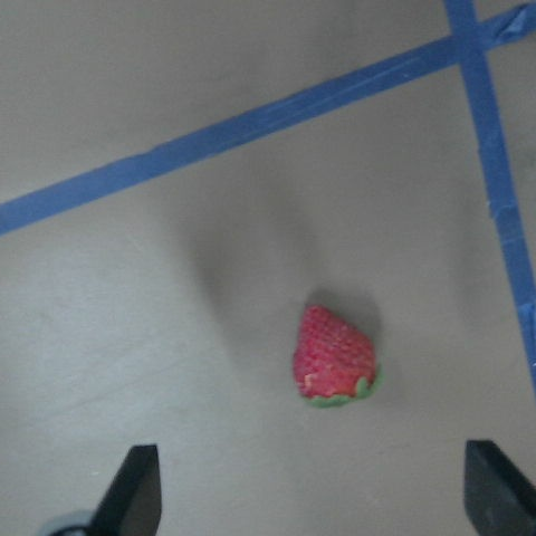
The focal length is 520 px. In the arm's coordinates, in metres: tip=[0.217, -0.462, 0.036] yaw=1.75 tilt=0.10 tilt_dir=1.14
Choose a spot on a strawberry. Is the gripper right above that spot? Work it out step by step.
Strawberry: at (336, 373)
Where the gripper would land: (292, 397)
Error right in the image ≈ 0.012 m
Error up in the image ≈ 0.020 m
Image right, in the arm's axes = (cos(yaw), sin(yaw)) = (cos(1.75), sin(1.75)) = (-0.178, 0.984)
Image up, in the arm's axes = (-sin(yaw), cos(yaw)) = (-0.984, -0.178)
Move = error right × image right + error up × image up = 0.012 × (-0.178, 0.984) + 0.020 × (-0.984, -0.178) = (-0.022, 0.008) m
New position = tip + move = (0.217, -0.462) + (-0.022, 0.008) = (0.195, -0.454) m
Length of the move = √((-0.022)² + 0.008²) = 0.023 m
Lined up (within 0.02 m)? 0.023 ≥ 0.02, so no
